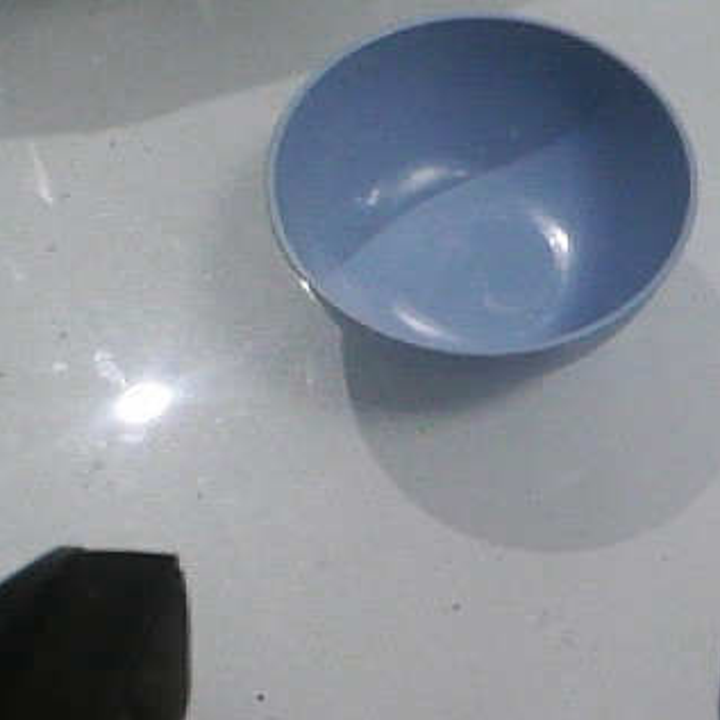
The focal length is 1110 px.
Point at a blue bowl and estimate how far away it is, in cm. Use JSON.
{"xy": [482, 178], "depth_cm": 41.0}
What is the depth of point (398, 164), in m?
0.40
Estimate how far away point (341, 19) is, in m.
0.46
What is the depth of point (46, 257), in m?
0.40
